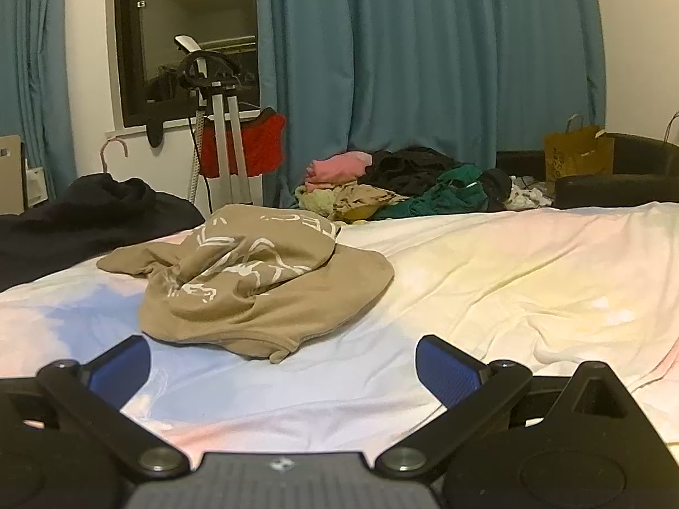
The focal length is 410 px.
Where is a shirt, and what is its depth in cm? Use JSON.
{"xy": [255, 286], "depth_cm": 44.5}
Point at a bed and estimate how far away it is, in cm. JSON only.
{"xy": [529, 286], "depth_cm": 47.2}
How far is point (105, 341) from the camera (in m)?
0.45
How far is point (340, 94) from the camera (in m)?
1.58
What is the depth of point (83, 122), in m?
1.85
